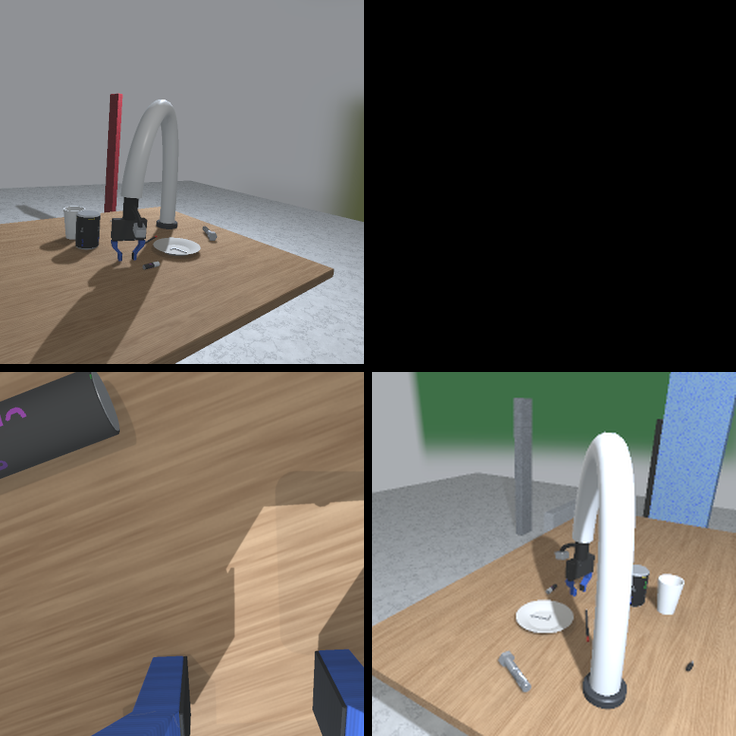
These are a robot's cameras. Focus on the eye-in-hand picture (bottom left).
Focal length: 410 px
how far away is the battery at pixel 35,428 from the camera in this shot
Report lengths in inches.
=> 3.3 inches from the camera.
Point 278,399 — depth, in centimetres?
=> That's 9.4 centimetres.
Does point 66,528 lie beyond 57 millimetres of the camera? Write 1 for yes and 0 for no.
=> 1
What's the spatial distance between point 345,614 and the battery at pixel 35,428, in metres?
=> Roughly 0.086 metres in a straight line.
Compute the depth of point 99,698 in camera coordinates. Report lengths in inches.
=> Somewhere near 4.6 inches.
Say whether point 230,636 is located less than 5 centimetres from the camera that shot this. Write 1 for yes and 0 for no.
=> 0
